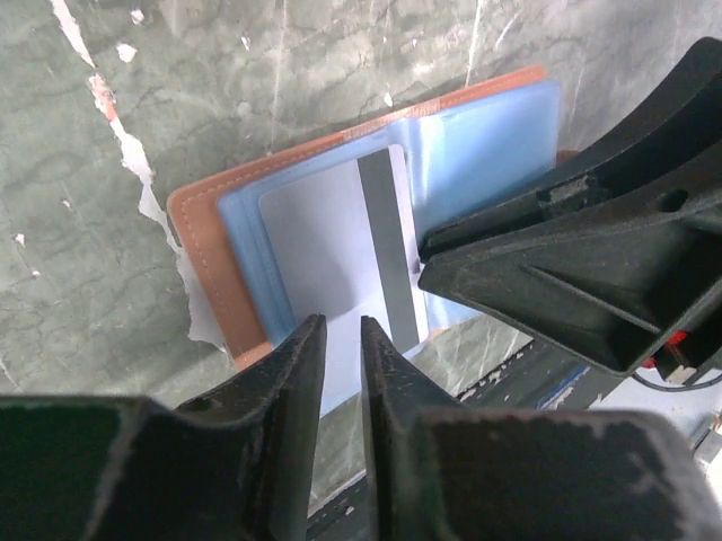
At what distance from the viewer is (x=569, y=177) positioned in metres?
0.16

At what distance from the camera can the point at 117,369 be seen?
0.433 ft

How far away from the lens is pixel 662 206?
12.6cm

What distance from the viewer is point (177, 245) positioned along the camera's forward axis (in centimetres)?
12.9

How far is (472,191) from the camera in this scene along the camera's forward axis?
171 millimetres

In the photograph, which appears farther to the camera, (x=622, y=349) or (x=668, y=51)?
(x=668, y=51)

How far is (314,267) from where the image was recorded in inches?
5.82

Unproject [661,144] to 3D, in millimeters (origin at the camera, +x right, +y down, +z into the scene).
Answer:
(101, -43, 146)

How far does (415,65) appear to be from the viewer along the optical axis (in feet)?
0.50

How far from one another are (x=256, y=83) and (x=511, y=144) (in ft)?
0.32

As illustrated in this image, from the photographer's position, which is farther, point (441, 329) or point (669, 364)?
point (441, 329)

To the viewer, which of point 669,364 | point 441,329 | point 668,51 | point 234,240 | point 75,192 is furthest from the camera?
point 668,51

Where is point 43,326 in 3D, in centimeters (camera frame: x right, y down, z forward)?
(-8.5, 1.4, 11.7)

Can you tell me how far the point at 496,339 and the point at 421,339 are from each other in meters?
0.08

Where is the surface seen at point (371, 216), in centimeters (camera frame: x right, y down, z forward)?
(0.4, -2.0, 15.3)

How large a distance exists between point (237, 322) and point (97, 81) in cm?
7.9

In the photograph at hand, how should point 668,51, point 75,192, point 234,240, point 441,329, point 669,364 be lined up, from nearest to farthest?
1. point 75,192
2. point 234,240
3. point 669,364
4. point 441,329
5. point 668,51

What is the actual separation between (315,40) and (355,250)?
6.7cm

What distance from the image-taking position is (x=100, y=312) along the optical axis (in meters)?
0.12

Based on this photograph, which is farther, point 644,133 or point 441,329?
point 441,329

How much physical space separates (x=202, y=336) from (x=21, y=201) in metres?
0.06

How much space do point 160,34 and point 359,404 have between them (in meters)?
0.16

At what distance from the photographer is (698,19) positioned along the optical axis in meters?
0.25
